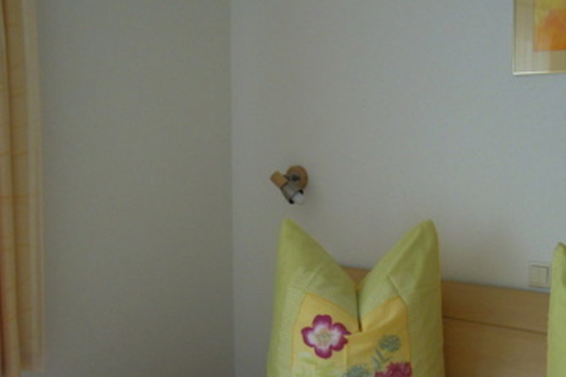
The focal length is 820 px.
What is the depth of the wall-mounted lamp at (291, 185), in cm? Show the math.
Edges: (274, 171), (299, 202)
Real size: about 15.9 cm
Size in pixels = sqrt((299 - 274)^2 + (202 - 171)^2) = 40 px
Depth = focal length * real size / size in pixels = 820 * 15.9 / 40 = 325.9 cm
